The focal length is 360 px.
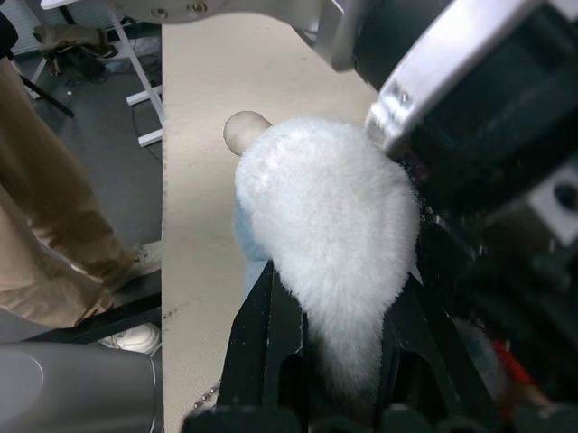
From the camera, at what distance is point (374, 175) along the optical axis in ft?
0.217

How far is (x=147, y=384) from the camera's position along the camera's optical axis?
309mm

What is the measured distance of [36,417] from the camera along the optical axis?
9.51 inches

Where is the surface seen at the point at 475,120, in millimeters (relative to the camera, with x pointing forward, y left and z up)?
(60, -33, 17)

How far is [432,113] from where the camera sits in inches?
2.46

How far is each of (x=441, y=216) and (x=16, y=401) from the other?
300 millimetres

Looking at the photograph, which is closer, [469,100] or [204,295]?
[469,100]

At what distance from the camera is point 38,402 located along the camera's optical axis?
0.247 meters

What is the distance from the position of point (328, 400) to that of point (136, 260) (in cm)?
103.5

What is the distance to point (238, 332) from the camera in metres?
0.064

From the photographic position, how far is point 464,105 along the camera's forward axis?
6.1cm

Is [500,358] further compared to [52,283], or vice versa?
[52,283]

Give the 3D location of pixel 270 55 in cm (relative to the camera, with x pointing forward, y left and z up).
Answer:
(27.4, 1.1, 12.6)

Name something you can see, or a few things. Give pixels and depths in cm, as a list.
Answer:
- white fluffy tuft (330, 235): 6.4 cm

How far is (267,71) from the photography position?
10.21 inches

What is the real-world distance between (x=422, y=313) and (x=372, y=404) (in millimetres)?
19

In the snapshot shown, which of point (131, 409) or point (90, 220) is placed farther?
point (90, 220)

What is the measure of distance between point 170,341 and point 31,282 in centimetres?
64.4
